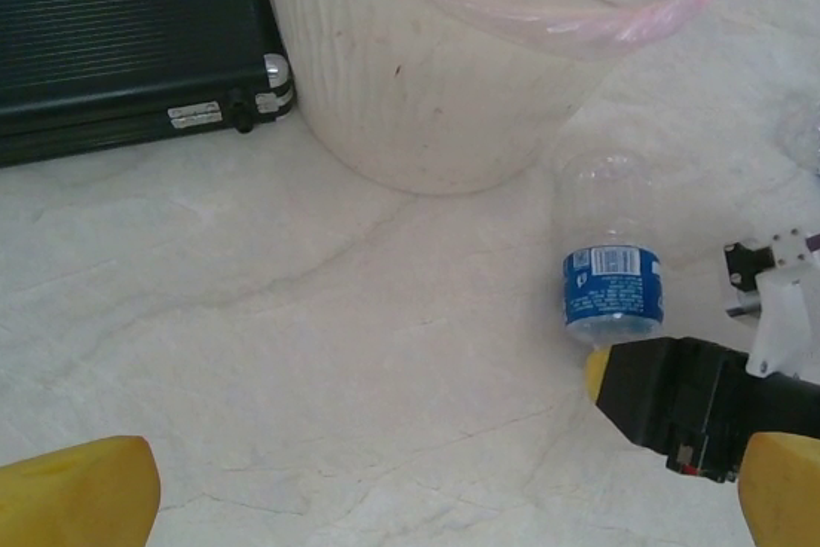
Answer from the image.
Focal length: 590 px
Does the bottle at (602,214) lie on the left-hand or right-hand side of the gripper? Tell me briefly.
My answer: right.

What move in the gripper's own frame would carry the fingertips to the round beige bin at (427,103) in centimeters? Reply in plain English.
0.9 centimeters to the left, 0.5 centimeters up and 24.5 centimeters forward, gripper frame.

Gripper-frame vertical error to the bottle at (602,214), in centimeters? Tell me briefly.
It's 10.6 centimeters down in the gripper's frame.

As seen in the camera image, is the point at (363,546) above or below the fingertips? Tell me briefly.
The point at (363,546) appears below the fingertips in the camera image.

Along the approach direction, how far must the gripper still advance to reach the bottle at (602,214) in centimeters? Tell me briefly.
Close to 35.6 centimeters.

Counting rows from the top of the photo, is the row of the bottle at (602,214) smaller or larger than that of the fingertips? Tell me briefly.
The row number is smaller for the bottle at (602,214).

